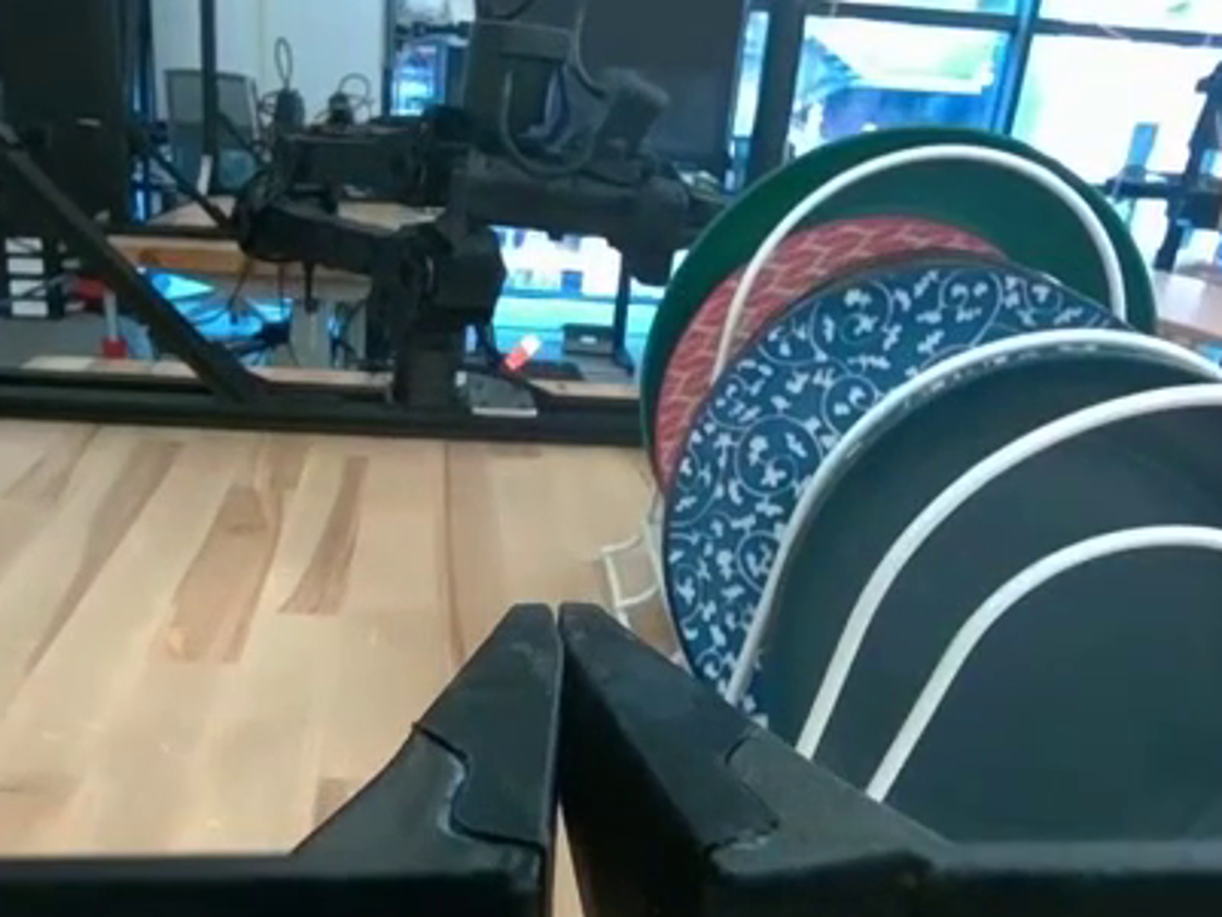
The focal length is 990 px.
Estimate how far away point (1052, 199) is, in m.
0.448
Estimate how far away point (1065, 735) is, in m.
0.303
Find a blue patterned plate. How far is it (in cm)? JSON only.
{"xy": [897, 318], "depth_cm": 37.1}
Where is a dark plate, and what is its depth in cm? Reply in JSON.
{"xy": [1135, 726], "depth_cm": 30.2}
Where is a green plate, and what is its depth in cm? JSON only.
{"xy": [985, 199], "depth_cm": 45.7}
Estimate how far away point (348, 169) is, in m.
0.768
